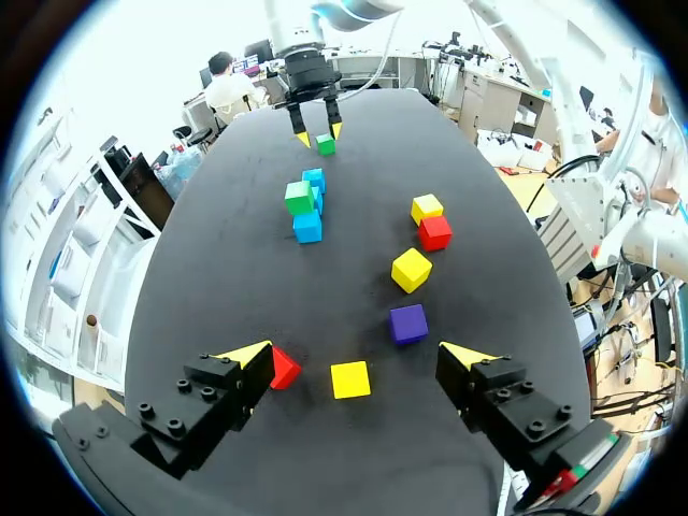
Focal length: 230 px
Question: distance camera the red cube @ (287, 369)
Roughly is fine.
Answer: Approx. 179 millimetres

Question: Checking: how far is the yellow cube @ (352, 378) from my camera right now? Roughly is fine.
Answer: Approx. 173 millimetres

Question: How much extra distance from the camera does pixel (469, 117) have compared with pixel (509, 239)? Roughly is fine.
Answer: Approx. 1325 millimetres

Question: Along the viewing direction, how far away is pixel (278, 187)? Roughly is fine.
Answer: Approx. 357 millimetres

